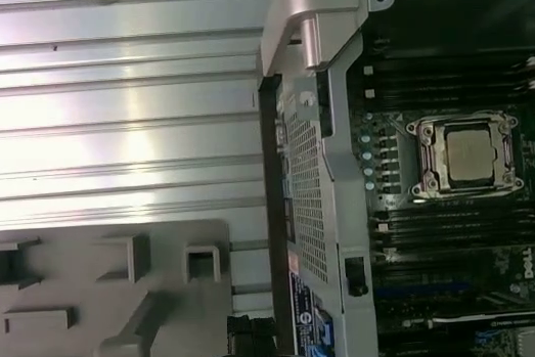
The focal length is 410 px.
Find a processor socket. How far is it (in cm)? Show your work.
Pixel: (466, 157)
Endpoints: (420, 159), (512, 152)
Span in pixels = sqrt((512 - 420)**2 + (159 - 152)**2) = 92 px
Actual span ~ 8.4 cm
Depth = focal length * actual span / span in pixels = 410 * 8.4 / 92 = 37.4 cm
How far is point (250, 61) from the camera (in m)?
0.38
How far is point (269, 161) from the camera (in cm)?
35.7
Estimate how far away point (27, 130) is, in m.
0.37
